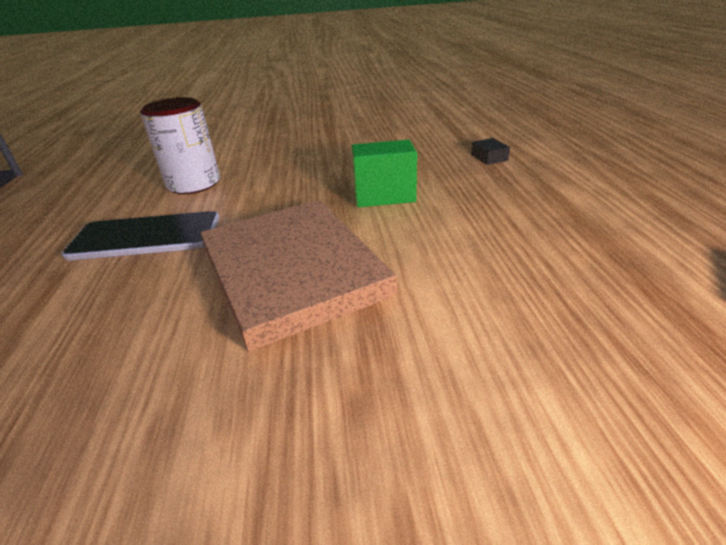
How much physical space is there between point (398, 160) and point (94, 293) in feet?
1.13

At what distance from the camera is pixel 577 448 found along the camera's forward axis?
0.27 m

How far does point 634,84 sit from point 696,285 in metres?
0.73

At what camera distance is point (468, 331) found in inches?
13.83

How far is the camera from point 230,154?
0.71 m

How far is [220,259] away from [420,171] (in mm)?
321

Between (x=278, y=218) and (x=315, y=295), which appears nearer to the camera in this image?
(x=315, y=295)

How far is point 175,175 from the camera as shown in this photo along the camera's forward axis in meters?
0.57

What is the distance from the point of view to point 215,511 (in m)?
0.25

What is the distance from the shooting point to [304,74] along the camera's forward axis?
3.858ft

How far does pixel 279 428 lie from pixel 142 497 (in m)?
0.09

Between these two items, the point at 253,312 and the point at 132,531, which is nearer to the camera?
the point at 132,531

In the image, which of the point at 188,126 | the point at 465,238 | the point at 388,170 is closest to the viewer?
the point at 465,238

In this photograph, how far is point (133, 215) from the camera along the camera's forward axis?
0.55 m

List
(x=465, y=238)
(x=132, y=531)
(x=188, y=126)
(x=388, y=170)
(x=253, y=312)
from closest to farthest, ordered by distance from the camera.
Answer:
(x=132, y=531)
(x=253, y=312)
(x=465, y=238)
(x=388, y=170)
(x=188, y=126)

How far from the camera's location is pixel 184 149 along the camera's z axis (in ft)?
1.82

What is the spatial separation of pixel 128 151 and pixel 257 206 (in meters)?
0.35

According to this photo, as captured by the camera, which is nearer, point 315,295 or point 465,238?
point 315,295

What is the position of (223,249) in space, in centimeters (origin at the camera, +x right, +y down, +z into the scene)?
(-13.8, -2.3, 43.0)

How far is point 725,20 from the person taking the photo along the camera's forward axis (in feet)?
4.97

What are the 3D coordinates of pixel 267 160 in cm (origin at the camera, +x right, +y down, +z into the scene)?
(-14.9, -17.5, 67.9)

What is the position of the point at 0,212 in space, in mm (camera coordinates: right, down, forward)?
(-482, -80, 579)

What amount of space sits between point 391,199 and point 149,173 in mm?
386
